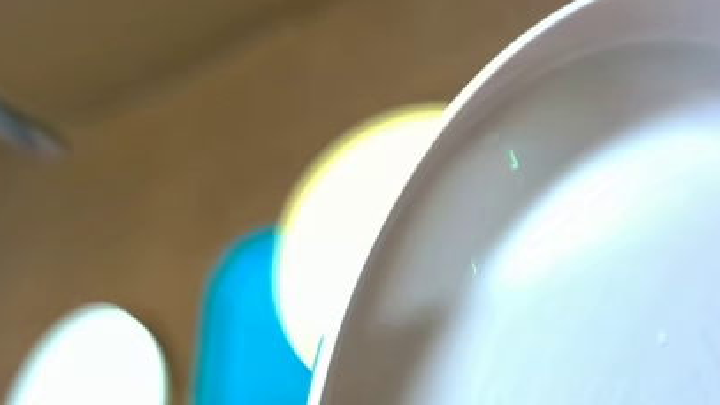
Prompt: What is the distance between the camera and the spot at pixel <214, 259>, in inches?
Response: 18.3 in or so.

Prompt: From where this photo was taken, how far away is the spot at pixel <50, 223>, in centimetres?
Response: Somewhere near 62.0 cm.

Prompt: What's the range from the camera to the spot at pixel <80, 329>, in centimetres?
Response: The spot at pixel <80, 329> sits about 49.1 cm away.

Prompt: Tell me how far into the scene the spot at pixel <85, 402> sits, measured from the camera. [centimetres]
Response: About 45.0 cm from the camera.

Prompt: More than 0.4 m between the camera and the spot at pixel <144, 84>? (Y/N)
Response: Y

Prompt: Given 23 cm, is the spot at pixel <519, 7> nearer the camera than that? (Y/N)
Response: N

